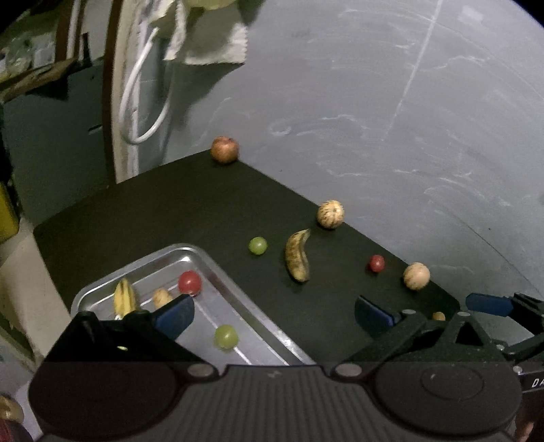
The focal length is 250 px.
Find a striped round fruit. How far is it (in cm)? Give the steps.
Location: (330, 214)
Endpoints: (330, 200), (330, 229)
Apparent size = 229 − 200 = 29 px
Actual size ≈ 5.5 cm
Depth = focal length × actual size / apparent size = 250 × 5.5 / 29 = 47.4 cm
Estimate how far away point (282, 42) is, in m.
0.40
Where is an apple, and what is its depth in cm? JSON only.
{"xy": [224, 149], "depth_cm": 52.9}
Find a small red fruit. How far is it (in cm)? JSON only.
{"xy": [376, 262], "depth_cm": 42.2}
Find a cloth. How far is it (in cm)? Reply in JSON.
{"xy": [211, 37], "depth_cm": 40.5}
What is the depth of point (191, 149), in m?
0.68
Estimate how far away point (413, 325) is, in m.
0.08
